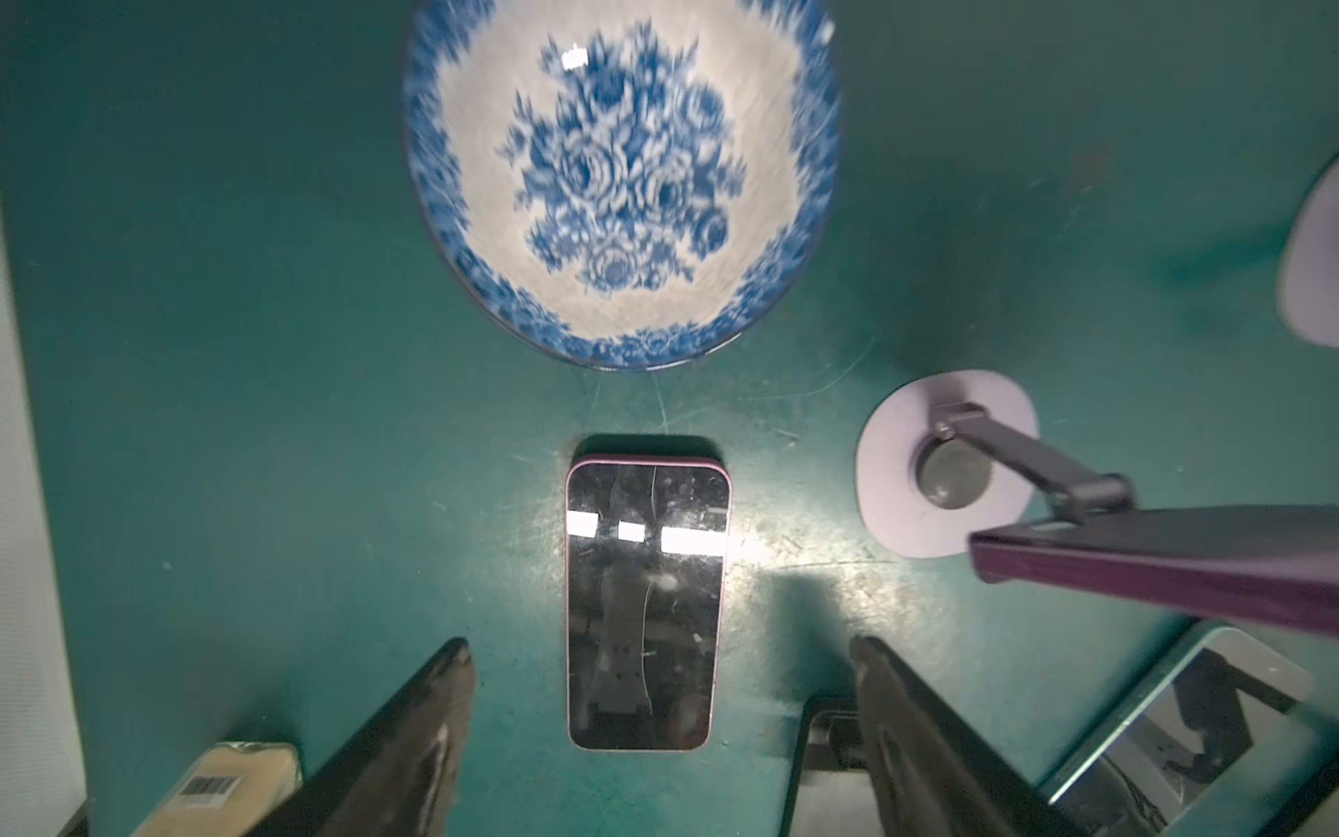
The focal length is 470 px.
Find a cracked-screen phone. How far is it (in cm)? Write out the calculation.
Location: (648, 510)
Endpoints: (566, 603), (721, 606)
Span in pixels = √((721 − 566)² + (606 − 603)²) = 155 px
Physical span ≈ 7.1 cm
Distance from the camera = focal length × physical span ÷ span in pixels = 470 × 7.1 ÷ 155 = 21.5 cm
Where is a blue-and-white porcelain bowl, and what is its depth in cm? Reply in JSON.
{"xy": [625, 137], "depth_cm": 16.8}
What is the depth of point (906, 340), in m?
0.198
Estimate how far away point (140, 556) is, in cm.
21.0
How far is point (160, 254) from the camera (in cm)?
18.1
